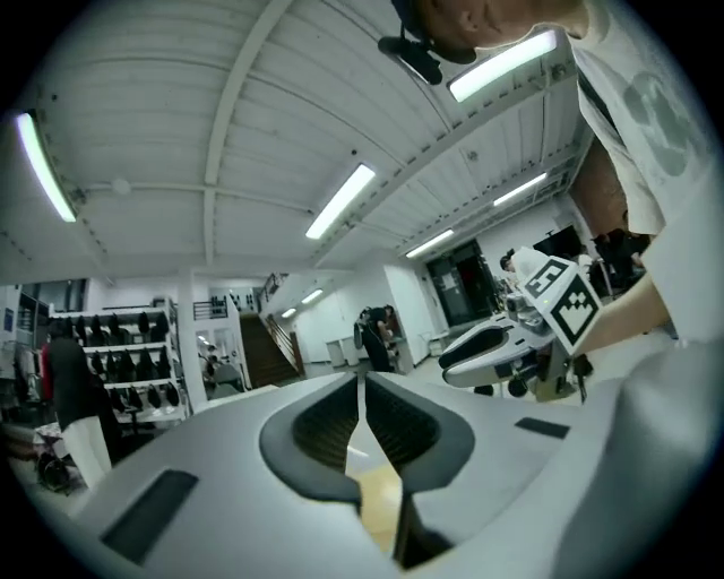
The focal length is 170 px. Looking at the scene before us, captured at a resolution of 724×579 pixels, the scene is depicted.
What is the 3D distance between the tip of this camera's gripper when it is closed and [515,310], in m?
0.197

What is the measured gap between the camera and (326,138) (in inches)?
54.68

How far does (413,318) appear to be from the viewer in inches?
158.55

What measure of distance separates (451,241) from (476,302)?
2.082 m

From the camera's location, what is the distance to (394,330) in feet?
12.299

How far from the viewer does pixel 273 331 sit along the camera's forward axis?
4.710 meters

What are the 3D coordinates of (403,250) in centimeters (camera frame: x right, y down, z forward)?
(114.6, -104.8, 448.4)

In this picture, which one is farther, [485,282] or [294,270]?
[485,282]

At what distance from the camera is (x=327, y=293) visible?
5412mm

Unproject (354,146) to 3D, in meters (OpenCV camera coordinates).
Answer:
(-0.068, -1.577, 1.562)

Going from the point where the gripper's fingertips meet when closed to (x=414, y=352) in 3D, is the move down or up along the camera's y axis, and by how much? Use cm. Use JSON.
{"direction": "down", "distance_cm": 134.9}

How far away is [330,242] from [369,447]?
3.214 m

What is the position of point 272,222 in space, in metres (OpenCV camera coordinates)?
(-1.342, -1.015, 2.321)

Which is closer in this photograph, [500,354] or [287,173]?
[500,354]

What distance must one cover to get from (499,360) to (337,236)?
3.179 m

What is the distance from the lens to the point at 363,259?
440.7 centimetres

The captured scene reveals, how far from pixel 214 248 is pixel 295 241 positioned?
4.715ft

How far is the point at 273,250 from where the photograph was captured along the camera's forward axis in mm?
3024

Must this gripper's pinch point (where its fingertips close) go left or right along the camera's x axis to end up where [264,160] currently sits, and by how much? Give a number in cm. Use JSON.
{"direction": "left", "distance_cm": 100.9}

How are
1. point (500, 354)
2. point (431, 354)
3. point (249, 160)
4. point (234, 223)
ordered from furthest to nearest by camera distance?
point (431, 354) → point (234, 223) → point (249, 160) → point (500, 354)

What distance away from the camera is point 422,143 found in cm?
165.9

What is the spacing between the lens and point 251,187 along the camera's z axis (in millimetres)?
1635

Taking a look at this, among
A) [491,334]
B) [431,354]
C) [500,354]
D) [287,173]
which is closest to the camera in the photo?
[500,354]

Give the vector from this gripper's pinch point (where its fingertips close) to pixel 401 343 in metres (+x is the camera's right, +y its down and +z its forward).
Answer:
(0.843, 1.097, 3.372)

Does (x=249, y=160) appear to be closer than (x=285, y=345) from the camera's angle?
Yes

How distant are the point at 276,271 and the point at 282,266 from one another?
0.162m

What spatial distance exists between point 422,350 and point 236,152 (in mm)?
4678
